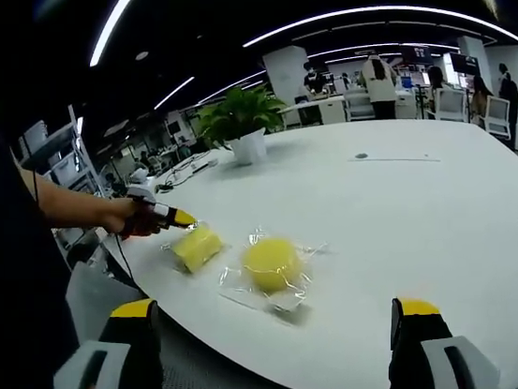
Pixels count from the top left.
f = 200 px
From the look of it, the round yellow silicone block at pixel (272, 261) is 266 mm from the camera.
From the look of it, the potted green plant at pixel (234, 125) is 694 mm from the camera.
The round yellow silicone block at pixel (272, 261) measures 72 mm across.
